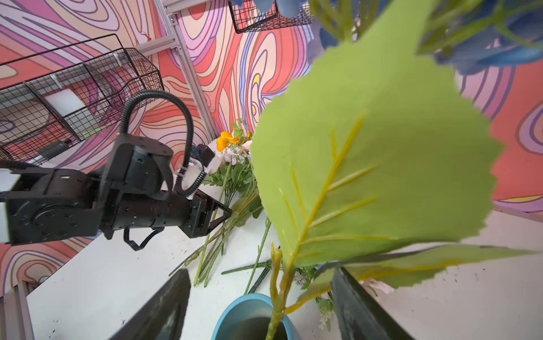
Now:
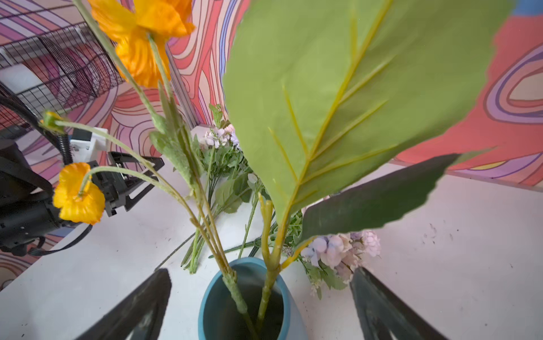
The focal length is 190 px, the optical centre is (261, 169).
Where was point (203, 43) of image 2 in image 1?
[224, 64]
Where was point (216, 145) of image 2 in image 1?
[233, 162]
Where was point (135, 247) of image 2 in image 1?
[154, 256]
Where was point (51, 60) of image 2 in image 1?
[92, 82]
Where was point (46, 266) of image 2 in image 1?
[76, 267]
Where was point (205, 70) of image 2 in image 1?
[226, 88]
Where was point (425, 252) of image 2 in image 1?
[446, 291]
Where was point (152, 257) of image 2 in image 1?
[169, 268]
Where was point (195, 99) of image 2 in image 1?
[216, 113]
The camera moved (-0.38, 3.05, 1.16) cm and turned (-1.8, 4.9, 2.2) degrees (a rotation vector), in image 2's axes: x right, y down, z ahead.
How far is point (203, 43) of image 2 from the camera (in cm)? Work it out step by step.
In image 1: (224, 64)
Lens distortion: small, but non-square pixels can throw off triangulation
Estimated depth ≈ 61.4 cm
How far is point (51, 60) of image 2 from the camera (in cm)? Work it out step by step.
In image 1: (92, 82)
Lens distortion: small, but non-square pixels can throw off triangulation
Estimated depth ≈ 46.7 cm
